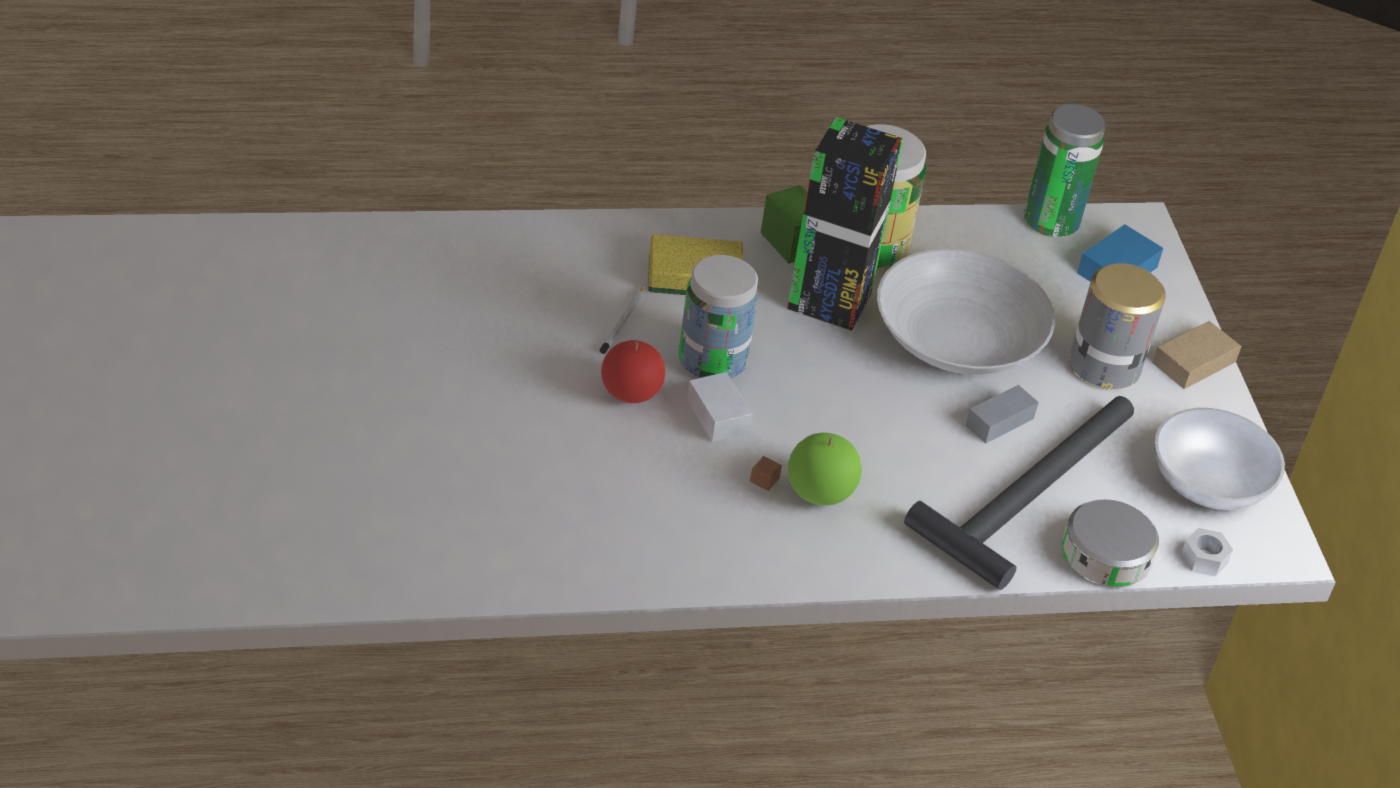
The depth at the cube at column 765, row 473 is 2.13 m.
The block at column 1001, row 413 appears at a camera distance of 2.21 m.
From the lens, the nut at column 1208, row 544 is about 2.14 m away.
The camera sees the jar at column 718, row 316 at a depth of 2.17 m.
For point column 708, row 291 versus point column 1125, row 616, the deeper object is point column 1125, row 616.
